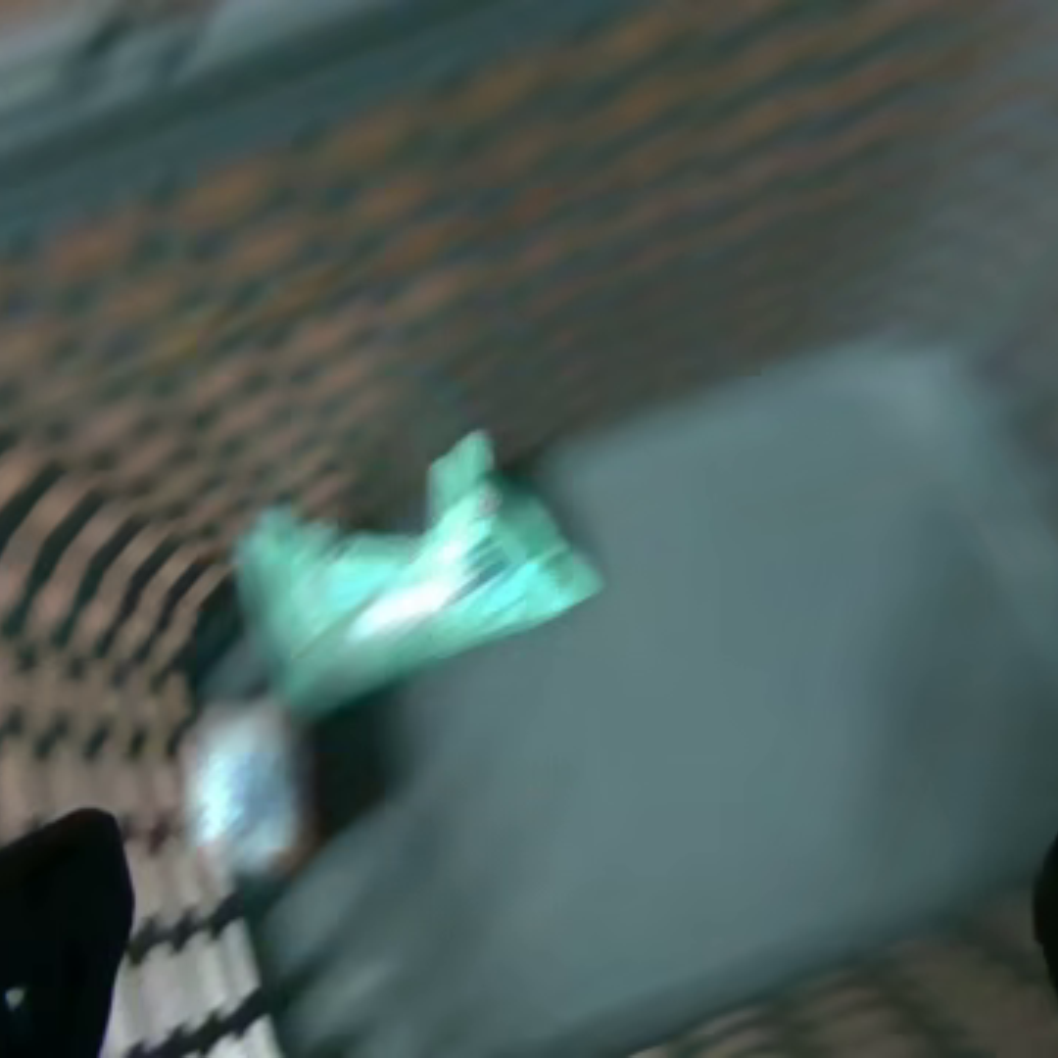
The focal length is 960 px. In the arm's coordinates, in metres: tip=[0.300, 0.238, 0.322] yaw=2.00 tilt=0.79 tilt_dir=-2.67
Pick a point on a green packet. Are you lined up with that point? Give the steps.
Green packet: pixel (374, 603)
Going straight down, the gripper lands at: (607, 865)
Error right in the picture ≈ -0.092 m
Error up in the picture ≈ 0.097 m
Picture right, in the arm's axes = (cos(yaw), sin(yaw)) = (cos(2.00), sin(2.00)) = (-0.416, 0.909)
Picture up, in the arm's axes = (-sin(yaw), cos(yaw)) = (-0.909, -0.416)
Move = error right × picture right + error up × picture up = -0.092 × (-0.416, 0.909) + 0.097 × (-0.909, -0.416) = (-0.050, -0.124) m
Target = tip + move = (0.300, 0.238) + (-0.050, -0.124) = (0.250, 0.114) m
Length of the move = √((-0.050)² + (-0.124)²) = 0.134 m
Lined up (within 0.02 m)? 0.134 ≥ 0.02, so no
